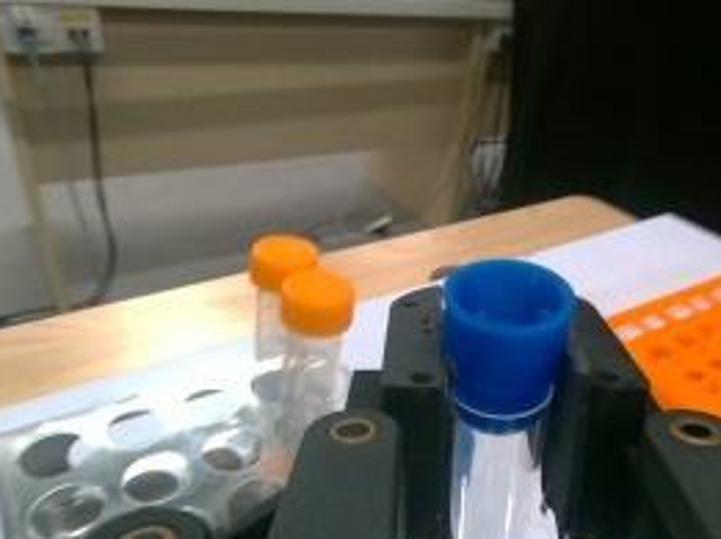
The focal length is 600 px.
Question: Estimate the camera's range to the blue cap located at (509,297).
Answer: Estimated at 10.8 cm.

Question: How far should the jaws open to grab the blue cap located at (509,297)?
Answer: It's about 1.8 cm across.

